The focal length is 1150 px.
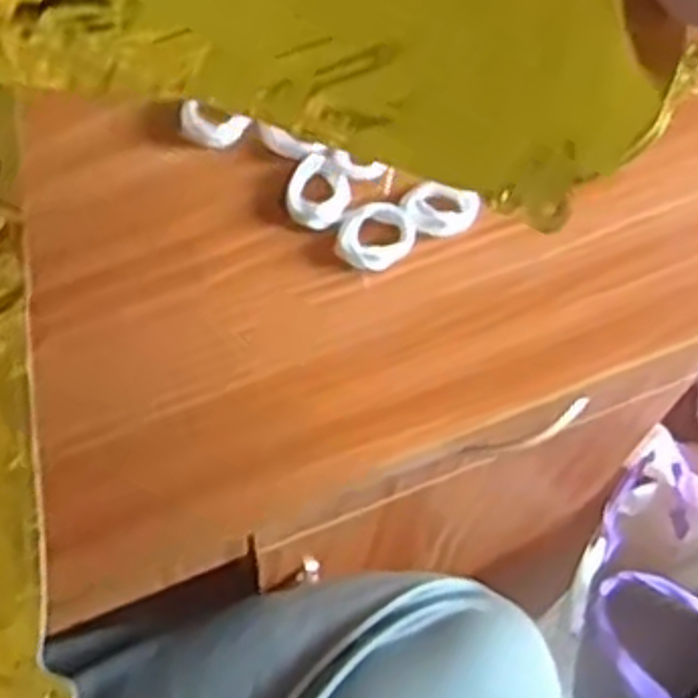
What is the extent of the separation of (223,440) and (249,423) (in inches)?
0.50

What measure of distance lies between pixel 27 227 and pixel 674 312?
28.6 cm

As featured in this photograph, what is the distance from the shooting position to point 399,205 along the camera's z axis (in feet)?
1.700

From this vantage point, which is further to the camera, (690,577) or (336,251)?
(690,577)

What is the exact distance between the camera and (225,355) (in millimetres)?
490

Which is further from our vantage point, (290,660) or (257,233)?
(290,660)

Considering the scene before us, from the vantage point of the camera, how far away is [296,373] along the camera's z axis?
0.485 meters

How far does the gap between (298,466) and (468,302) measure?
0.104m

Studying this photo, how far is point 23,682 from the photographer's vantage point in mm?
432

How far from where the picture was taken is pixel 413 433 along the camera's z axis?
48.4 cm

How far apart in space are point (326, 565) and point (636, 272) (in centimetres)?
31.5

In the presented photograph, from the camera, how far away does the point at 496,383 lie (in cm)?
48.7

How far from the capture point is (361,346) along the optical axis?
49.1 cm

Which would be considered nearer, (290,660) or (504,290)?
(504,290)

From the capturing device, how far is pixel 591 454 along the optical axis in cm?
80.5

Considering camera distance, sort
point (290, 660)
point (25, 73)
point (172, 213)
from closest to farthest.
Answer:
point (25, 73) → point (172, 213) → point (290, 660)

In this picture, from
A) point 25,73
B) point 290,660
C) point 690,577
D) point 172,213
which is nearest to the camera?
point 25,73

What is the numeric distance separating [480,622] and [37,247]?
32.2cm

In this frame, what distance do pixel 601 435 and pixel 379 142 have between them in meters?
0.384

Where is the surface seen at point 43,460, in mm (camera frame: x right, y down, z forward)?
(-126, 46, 470)

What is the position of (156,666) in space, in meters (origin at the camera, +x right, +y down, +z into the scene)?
(-0.112, 0.185, 0.658)

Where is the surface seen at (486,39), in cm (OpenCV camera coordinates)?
(5.0, -11.2, 42.6)

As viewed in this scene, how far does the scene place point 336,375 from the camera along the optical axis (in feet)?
1.585
